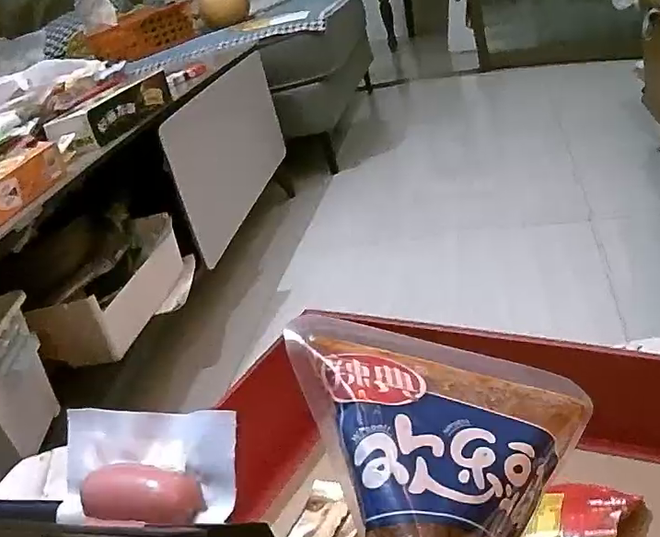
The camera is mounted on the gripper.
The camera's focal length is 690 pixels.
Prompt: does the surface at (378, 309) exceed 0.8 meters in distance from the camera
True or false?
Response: true

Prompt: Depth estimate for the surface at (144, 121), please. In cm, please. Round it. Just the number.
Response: 99

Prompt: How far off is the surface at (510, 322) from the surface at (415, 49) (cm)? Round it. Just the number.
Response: 241

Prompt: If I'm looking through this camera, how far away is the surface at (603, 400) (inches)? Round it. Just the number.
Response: 14

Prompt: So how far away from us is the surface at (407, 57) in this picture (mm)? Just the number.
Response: 2983

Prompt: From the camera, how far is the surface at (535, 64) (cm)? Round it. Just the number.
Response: 247

